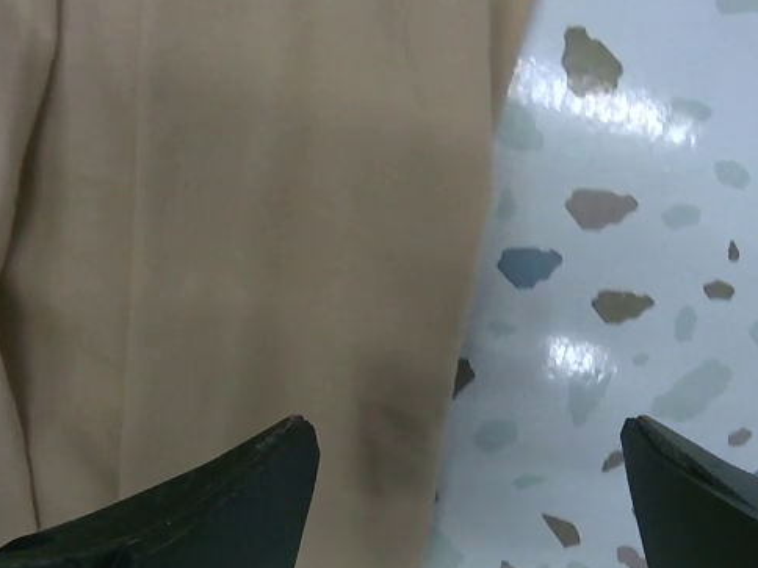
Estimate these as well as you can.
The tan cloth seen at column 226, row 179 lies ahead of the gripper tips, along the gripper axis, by 6 centimeters.
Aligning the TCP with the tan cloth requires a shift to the left.
